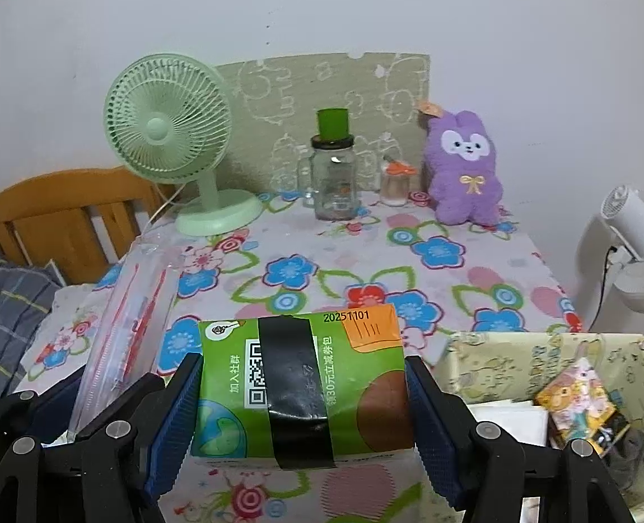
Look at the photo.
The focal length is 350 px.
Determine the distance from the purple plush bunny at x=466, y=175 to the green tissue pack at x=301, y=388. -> 20.8 inches
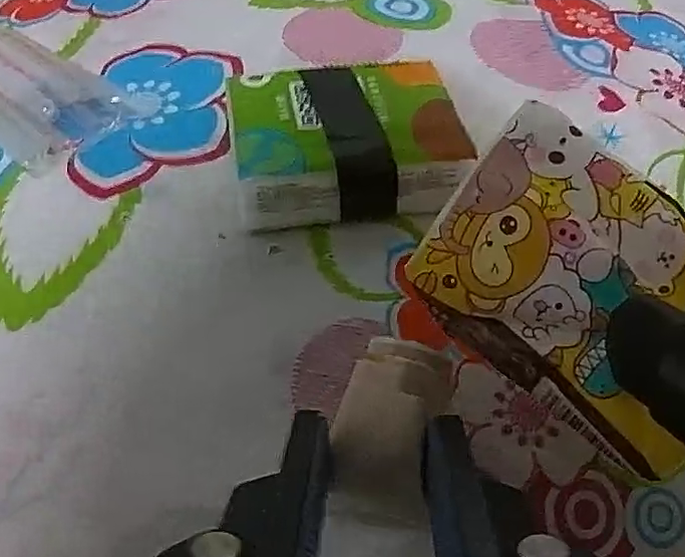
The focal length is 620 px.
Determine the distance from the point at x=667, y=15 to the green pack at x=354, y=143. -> 10.2 inches
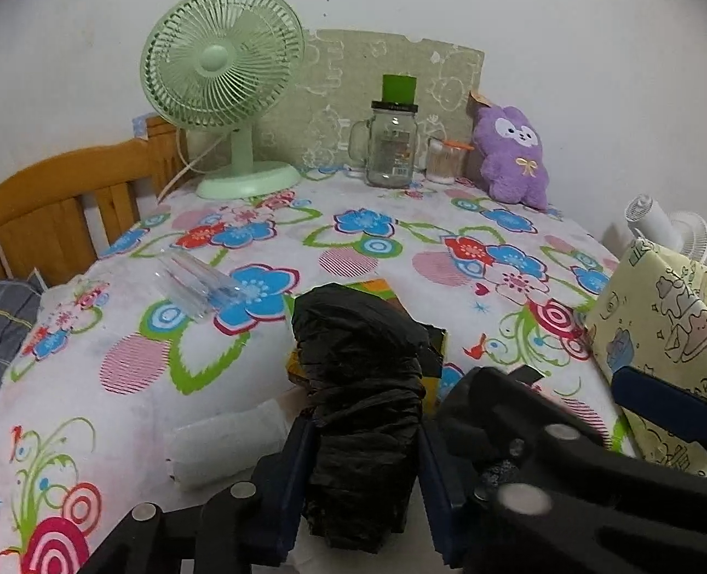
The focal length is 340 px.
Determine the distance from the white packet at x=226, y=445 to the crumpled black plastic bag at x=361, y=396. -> 2.7 inches
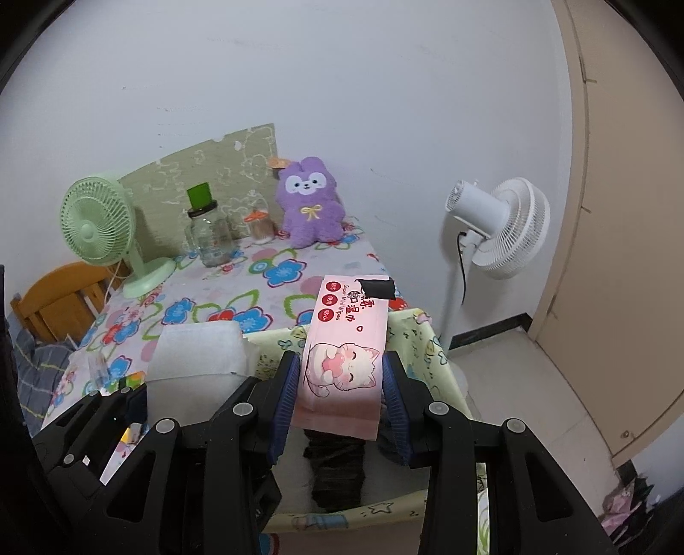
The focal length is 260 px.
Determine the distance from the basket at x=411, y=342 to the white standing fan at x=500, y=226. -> 20.1 inches
